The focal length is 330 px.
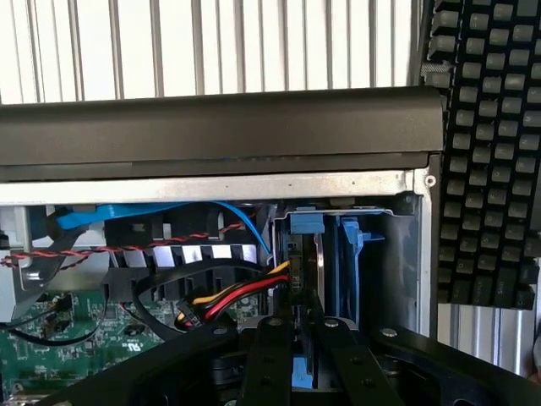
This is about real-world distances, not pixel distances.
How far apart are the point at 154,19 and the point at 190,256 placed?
240 mm

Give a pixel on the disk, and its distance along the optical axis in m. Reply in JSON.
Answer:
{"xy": [320, 263], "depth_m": 0.171}

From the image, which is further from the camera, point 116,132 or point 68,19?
point 68,19

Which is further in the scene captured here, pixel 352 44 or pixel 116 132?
pixel 352 44

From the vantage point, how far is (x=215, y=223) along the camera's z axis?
0.215 metres

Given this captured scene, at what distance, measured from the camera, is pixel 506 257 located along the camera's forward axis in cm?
28.6

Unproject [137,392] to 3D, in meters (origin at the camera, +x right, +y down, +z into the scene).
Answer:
(-0.030, 0.042, 0.074)

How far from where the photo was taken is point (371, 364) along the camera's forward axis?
82mm

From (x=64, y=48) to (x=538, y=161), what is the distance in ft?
1.461

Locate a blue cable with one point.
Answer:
[123,210]

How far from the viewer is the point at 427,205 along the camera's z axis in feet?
0.488

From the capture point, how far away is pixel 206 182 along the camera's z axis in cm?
15.0

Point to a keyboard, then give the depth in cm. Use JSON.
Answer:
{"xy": [489, 152], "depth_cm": 27.6}

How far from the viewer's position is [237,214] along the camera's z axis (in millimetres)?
205

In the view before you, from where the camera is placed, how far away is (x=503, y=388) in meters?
0.074

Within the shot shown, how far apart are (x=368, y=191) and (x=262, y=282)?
7.4 centimetres

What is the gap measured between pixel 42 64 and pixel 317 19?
271 mm

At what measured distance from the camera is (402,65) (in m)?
0.311

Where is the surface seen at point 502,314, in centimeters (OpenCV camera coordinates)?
(22.9, 10.6, 32.4)

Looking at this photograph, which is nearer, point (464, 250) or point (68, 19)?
point (464, 250)
